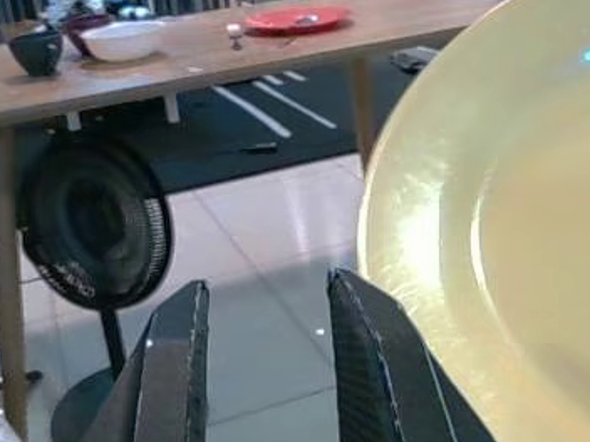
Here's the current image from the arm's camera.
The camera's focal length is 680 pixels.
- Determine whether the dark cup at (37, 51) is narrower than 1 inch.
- no
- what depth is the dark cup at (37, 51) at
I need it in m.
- Roughly 1.080 metres from the viewpoint.
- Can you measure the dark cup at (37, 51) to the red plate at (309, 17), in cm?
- Looks like 47.3 centimetres.
